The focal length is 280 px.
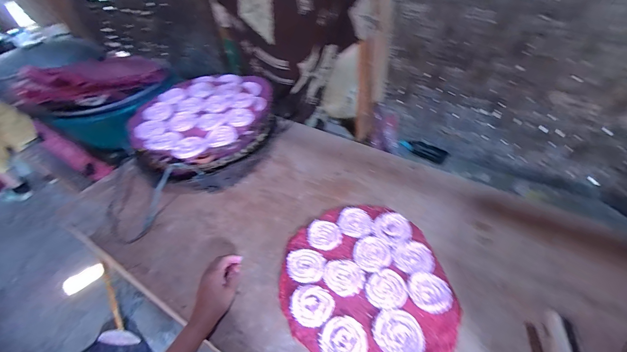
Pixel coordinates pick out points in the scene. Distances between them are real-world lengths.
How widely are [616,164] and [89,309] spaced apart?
7.281 ft

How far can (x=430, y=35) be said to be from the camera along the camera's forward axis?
732 mm

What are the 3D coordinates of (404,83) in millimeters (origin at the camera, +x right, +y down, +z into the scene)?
(284, -290, 860)

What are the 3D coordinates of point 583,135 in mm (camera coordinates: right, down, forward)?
(673, -102, 688)

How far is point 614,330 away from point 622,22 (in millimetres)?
558

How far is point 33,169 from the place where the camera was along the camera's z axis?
6.620 ft

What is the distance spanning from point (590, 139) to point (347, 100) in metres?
0.66

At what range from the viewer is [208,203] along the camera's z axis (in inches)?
28.76

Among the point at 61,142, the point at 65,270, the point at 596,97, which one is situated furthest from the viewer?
the point at 65,270

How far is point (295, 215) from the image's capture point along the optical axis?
2.344 ft

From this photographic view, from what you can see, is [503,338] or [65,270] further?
[65,270]

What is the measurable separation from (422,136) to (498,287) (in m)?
0.52

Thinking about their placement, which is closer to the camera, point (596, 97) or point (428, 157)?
point (596, 97)

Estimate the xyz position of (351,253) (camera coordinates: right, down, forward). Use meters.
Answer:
(0.082, 0.169, 0.602)

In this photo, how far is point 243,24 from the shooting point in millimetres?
848

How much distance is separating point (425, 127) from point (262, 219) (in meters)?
0.61

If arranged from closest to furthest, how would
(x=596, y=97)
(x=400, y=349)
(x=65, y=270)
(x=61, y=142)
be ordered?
(x=400, y=349) → (x=596, y=97) → (x=61, y=142) → (x=65, y=270)

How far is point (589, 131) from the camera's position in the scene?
0.68m

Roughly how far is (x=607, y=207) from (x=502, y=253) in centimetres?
42.2

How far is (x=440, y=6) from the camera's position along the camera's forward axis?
0.68 metres

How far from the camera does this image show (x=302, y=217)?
0.71 metres

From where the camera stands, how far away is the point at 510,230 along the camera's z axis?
58.4 cm

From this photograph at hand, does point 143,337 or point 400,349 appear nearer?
point 400,349
